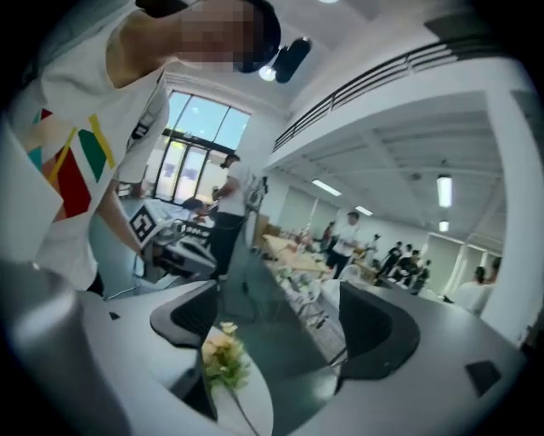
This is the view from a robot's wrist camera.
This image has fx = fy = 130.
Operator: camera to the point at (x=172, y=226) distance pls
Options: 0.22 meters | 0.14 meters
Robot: 0.22 meters
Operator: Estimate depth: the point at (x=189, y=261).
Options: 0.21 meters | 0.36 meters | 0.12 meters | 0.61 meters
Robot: 0.21 meters
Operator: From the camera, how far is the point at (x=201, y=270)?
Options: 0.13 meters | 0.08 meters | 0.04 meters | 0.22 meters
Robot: 0.22 meters
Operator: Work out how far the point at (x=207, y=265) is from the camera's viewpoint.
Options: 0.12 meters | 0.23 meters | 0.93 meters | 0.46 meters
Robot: 0.23 meters
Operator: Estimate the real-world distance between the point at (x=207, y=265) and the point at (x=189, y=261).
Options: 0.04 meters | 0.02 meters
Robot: 0.04 meters
